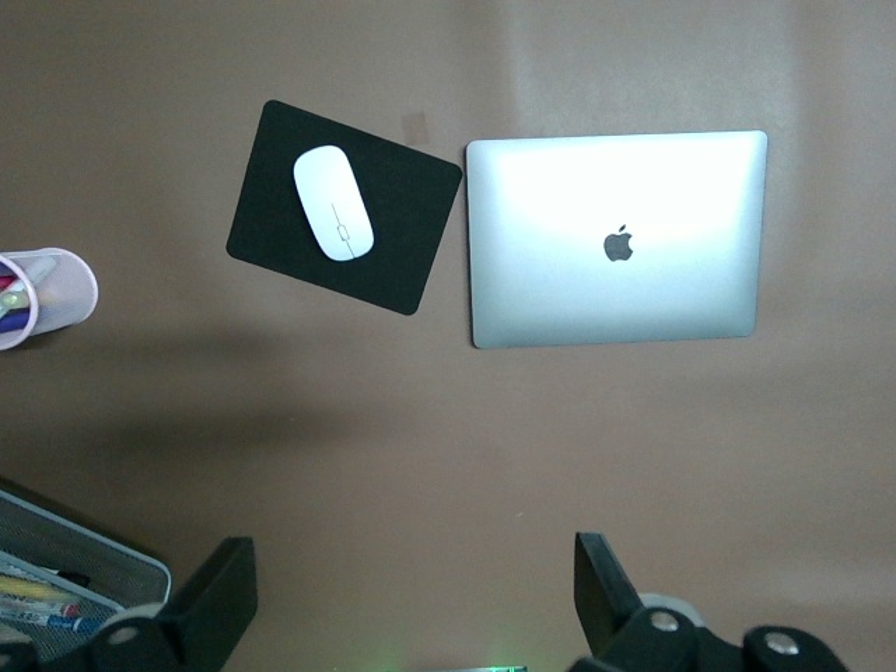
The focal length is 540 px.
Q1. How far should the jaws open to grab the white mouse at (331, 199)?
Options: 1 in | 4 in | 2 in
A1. 2 in

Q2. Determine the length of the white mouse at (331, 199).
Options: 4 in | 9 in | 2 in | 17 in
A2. 4 in

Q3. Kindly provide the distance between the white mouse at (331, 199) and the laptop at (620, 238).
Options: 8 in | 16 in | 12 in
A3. 12 in

